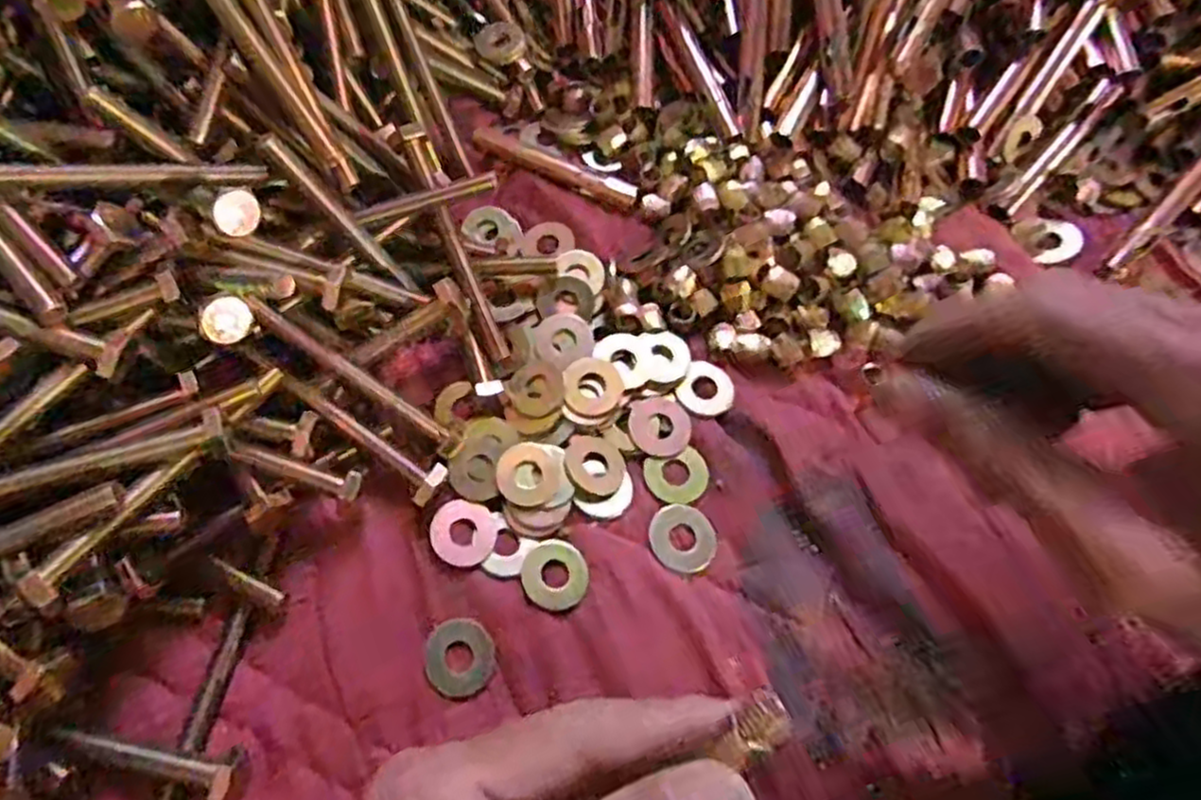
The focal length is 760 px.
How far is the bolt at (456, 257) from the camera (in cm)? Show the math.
Edge pixels: (410, 123), (501, 362)
Real span ~ 10.8 cm
Span in the image = sqrt((501 - 410)**2 + (362 - 123)**2) = 256 px
Distance from the camera = focal length * real span / span in the image = 760 * 10.8 / 256 = 32.1 cm
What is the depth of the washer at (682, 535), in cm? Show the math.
Edge pixels: (681, 504), (681, 575)
Real span ~ 2.7 cm
Span in the image = 575 - 504 = 71 px
Distance from the camera = focal length * real span / span in the image = 760 * 2.7 / 71 = 28.9 cm
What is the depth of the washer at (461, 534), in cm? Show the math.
Edge pixels: (429, 526), (502, 526)
Real span ~ 2.8 cm
Span in the image = 502 - 429 = 73 px
Distance from the camera = focal length * real span / span in the image = 760 * 2.8 / 73 = 29.2 cm
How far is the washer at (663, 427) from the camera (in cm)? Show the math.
Edge pixels: (626, 426), (692, 426)
Real span ~ 2.6 cm
Span in the image = 692 - 626 = 66 px
Distance from the camera = focal length * real span / span in the image = 760 * 2.6 / 66 = 29.9 cm
